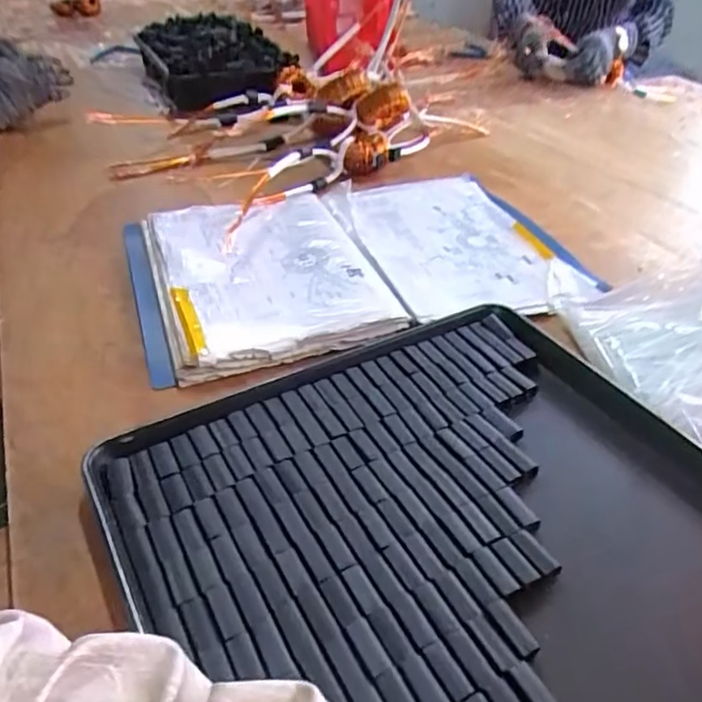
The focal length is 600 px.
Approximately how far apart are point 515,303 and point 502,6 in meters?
0.988

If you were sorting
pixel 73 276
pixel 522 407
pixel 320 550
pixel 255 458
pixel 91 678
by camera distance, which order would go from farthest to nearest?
pixel 73 276 → pixel 522 407 → pixel 255 458 → pixel 320 550 → pixel 91 678

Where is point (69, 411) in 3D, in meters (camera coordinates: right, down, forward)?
(-0.231, 0.049, 0.488)

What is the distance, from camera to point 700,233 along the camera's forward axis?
772mm

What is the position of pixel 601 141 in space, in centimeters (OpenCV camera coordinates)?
(42.9, -35.8, 101.8)

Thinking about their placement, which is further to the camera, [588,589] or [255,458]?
[255,458]

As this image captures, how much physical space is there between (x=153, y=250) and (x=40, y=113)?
22.61 inches

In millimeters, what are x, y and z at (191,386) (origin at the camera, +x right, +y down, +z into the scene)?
(-136, 30, 510)

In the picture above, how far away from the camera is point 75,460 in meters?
0.439

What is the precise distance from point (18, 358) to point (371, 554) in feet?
1.223

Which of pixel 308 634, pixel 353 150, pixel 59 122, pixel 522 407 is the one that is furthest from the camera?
pixel 59 122

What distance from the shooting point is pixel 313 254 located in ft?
2.135

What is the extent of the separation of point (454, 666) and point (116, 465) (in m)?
0.257

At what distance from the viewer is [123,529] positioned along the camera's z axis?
0.381 metres

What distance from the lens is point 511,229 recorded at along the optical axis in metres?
0.725

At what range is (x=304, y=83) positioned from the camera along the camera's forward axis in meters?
1.037

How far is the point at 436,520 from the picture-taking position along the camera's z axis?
1.289 ft

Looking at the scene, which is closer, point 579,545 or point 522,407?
point 579,545

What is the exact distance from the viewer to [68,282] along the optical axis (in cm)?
63.5

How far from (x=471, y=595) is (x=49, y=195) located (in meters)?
0.779

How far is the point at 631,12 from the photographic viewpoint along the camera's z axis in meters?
1.308

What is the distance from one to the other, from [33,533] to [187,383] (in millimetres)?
164

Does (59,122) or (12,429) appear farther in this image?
(59,122)
